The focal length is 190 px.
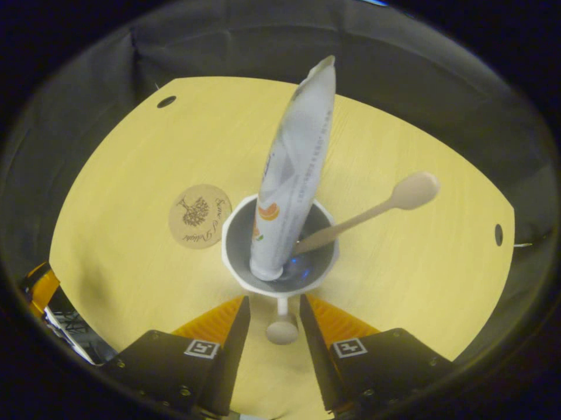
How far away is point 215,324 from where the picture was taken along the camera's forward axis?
3.59 inches

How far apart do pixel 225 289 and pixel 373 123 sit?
39.4 centimetres

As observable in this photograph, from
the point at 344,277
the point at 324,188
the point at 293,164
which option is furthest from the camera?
the point at 324,188

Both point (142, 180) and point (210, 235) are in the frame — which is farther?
point (142, 180)

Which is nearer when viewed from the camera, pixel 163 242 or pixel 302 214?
pixel 302 214

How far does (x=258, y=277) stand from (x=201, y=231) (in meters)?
0.133

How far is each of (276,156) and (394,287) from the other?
0.230m

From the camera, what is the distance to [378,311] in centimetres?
18.0

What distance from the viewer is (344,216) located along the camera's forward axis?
230mm

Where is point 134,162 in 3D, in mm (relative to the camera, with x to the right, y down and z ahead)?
(-303, -116, 291)

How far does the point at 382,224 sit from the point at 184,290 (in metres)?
0.283

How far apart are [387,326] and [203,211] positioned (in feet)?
1.014

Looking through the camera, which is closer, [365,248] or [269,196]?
[269,196]

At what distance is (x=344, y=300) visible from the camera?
0.192 meters

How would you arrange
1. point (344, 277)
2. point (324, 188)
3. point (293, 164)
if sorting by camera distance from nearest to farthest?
point (293, 164) < point (344, 277) < point (324, 188)

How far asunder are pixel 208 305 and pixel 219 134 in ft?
1.011

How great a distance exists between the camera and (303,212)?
104 mm

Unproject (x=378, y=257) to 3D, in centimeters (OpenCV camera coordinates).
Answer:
(12.4, 6.8, 20.7)

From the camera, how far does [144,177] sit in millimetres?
274

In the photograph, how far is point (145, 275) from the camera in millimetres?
212

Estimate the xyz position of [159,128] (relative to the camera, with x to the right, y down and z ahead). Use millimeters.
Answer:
(-275, -216, 322)

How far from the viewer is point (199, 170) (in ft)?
0.882

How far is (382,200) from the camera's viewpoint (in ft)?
0.766
